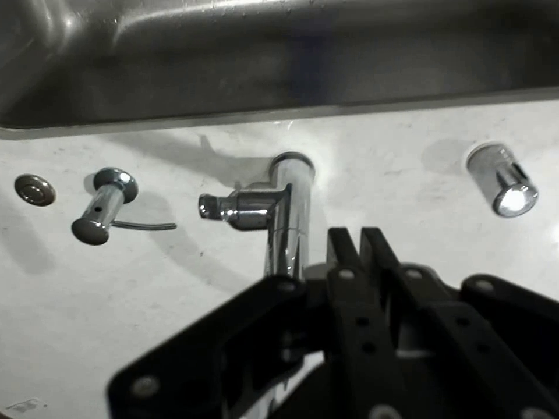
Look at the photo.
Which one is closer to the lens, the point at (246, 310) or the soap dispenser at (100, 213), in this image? The point at (246, 310), by the look of it.
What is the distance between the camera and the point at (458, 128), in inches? Approximately 17.1 in.
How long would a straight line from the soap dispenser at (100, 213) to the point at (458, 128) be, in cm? approx 37.8 cm
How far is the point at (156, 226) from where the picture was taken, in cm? 54.3 cm from the camera.
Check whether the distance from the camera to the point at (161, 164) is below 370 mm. No.
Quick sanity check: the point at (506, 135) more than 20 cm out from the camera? Yes.
